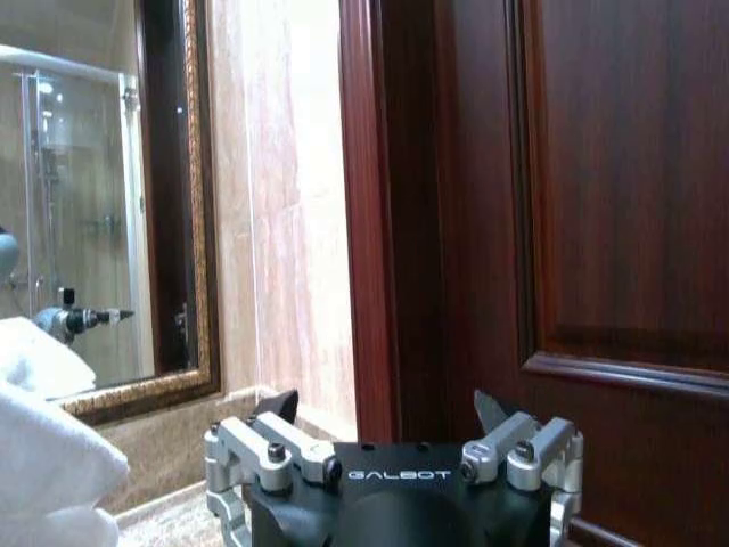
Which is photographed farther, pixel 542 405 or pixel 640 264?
pixel 542 405

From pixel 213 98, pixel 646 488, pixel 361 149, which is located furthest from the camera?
pixel 213 98

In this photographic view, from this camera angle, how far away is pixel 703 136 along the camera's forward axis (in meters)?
0.311

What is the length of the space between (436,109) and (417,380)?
285 mm

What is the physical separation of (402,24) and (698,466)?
19.12 inches

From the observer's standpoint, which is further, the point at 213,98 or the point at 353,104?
the point at 213,98

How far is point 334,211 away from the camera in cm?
57.6

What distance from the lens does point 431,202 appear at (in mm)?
520

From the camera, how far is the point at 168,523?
1.984 ft

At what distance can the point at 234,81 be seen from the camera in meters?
0.803

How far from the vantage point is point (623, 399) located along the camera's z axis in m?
0.358

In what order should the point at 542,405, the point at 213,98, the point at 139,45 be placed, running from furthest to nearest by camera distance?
the point at 139,45, the point at 213,98, the point at 542,405

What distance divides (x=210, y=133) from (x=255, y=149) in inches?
3.61

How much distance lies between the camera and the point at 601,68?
367 mm

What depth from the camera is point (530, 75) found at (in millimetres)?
422

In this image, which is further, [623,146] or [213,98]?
[213,98]

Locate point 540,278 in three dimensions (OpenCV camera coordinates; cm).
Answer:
(20.2, 0.0, 42.1)

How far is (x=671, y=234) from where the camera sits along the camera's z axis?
1.077 ft

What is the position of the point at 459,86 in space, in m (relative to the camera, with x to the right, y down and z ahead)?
(0.128, -0.195, 0.495)

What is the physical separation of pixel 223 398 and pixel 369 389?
0.395m

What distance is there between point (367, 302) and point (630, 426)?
30.1cm

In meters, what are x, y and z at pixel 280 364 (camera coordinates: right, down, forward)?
(-0.164, 0.125, 0.721)

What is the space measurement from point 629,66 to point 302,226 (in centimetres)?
47.7
